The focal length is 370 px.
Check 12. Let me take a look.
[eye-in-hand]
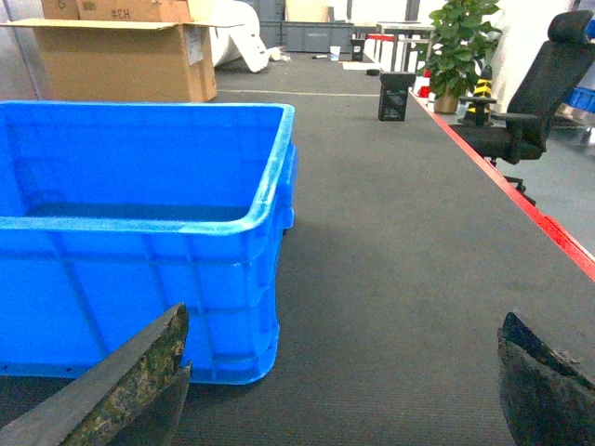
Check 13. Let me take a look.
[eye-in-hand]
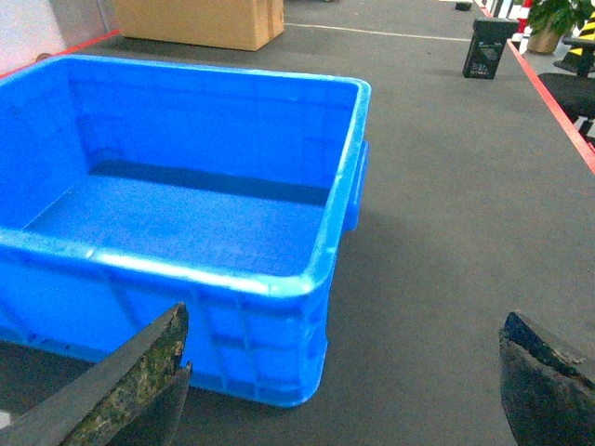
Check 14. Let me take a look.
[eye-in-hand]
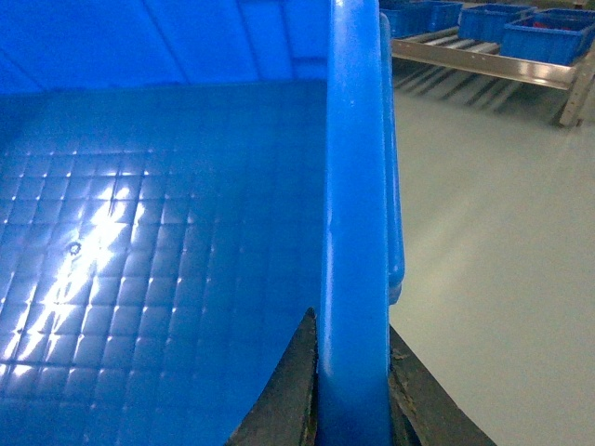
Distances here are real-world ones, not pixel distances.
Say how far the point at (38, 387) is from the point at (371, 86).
27.3cm

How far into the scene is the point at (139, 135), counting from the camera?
30.6cm

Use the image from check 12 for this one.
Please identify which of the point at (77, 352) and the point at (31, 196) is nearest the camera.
the point at (77, 352)

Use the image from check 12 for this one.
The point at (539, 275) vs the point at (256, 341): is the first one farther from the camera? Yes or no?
yes

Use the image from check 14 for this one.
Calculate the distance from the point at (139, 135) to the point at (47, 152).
8.2cm

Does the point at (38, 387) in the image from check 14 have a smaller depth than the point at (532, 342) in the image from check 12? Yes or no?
no

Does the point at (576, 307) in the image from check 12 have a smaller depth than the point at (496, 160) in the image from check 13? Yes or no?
yes

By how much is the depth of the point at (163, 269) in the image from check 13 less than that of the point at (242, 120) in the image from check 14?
8.0cm

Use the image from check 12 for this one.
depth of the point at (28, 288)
27.3cm

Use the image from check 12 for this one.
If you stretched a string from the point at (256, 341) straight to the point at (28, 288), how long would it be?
17.5cm

